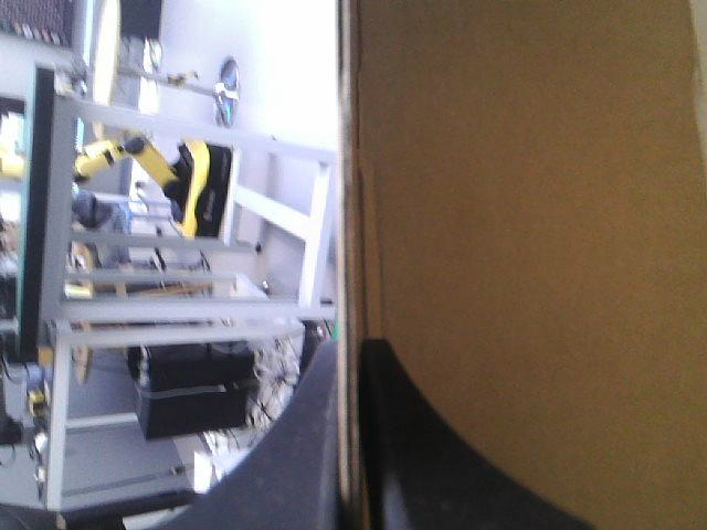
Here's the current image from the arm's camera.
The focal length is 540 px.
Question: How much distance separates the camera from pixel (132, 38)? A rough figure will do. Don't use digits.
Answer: five hundred twenty-three centimetres

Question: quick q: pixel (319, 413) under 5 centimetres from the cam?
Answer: no

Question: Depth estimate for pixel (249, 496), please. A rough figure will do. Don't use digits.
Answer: seven centimetres

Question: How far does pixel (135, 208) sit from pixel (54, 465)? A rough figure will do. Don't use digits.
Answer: three hundred one centimetres

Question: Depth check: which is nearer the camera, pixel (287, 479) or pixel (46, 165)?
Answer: pixel (287, 479)

